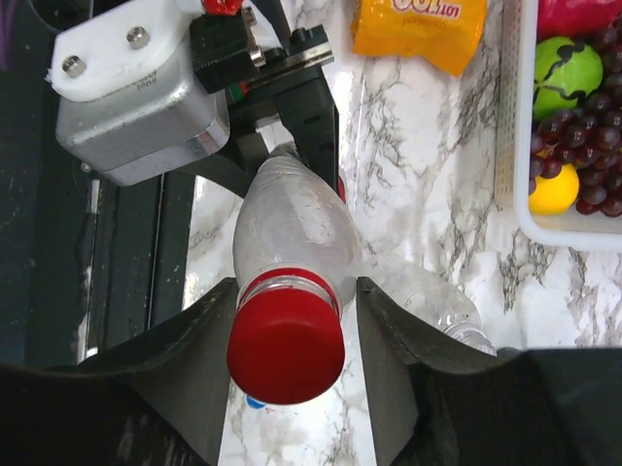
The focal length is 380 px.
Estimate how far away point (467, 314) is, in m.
0.266
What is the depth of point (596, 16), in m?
0.361
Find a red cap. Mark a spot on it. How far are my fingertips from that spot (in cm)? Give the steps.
Where the fingertips would meet: pixel (297, 285), depth ≈ 14.9 cm
Red cap: pixel (286, 351), depth ≈ 9.8 cm
Ahead = object depth - fingertip depth = 9.8 - 14.9 = -5.1 cm
Right of the fingertips ≈ -0.1 cm
Down from the fingertips ≈ 1.1 cm
Total distance = √(ahead² + right² + down²) = √((-5.1)² + (-0.1)² + 1.1²) = 5.2 cm
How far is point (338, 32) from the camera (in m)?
0.422
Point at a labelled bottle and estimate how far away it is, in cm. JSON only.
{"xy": [296, 247], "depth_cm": 14.1}
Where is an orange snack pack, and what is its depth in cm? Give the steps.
Location: (439, 31)
Opposite edges: (354, 38), (479, 38)
Size in the image = 479 - 354 = 125 px
Physical size ≈ 12.5 cm
Distance from the camera = focal length × physical size / size in the image = 380 × 12.5 / 125 = 38.0 cm
